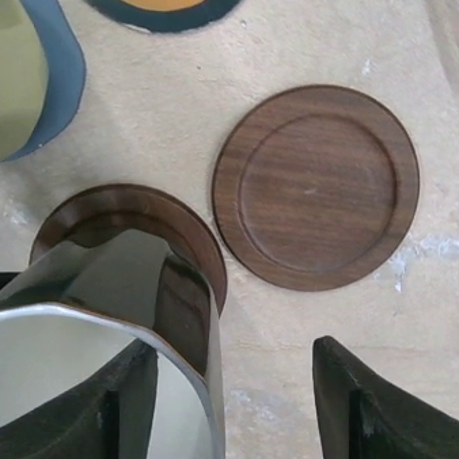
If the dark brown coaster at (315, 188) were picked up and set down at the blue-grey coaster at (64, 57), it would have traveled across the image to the left.
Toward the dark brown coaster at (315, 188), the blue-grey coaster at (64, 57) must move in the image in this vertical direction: down.
